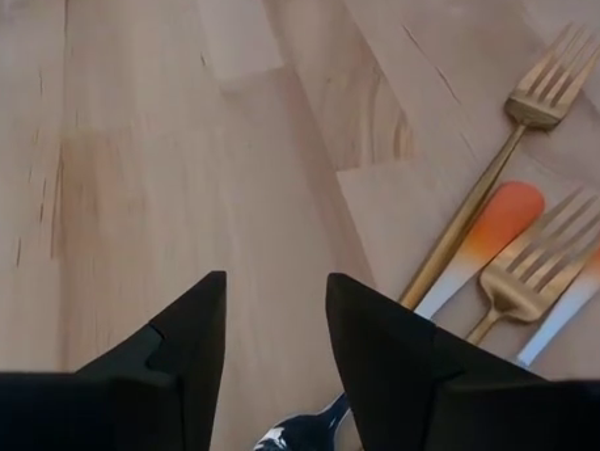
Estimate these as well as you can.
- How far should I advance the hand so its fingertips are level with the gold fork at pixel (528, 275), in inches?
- 2.4 in
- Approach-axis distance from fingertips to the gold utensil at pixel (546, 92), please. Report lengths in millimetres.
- 132 mm
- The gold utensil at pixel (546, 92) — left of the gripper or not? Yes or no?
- no
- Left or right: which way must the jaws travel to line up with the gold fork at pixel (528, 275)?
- right
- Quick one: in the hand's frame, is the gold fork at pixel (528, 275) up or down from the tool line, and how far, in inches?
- down: 1.0 in
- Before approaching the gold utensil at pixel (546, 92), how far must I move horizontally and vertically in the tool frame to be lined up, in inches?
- right: 5.7 in and up: 1.8 in
